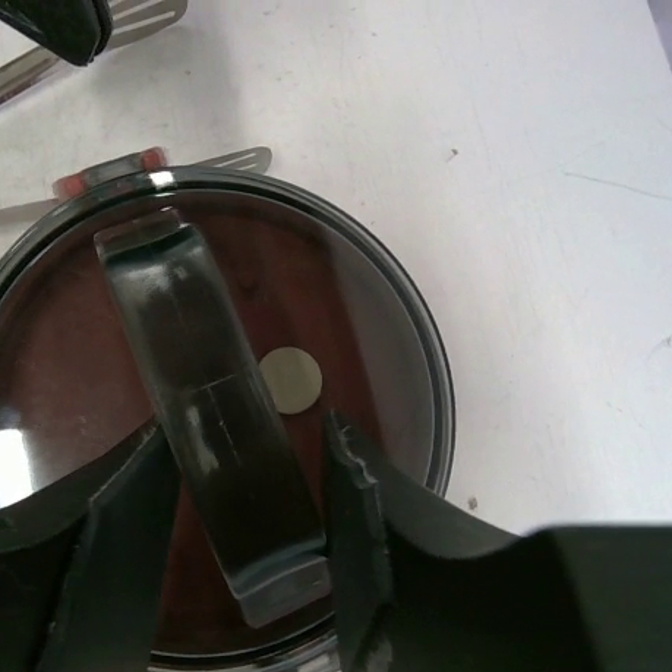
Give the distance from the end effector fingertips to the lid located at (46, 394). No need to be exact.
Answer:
around 6 cm
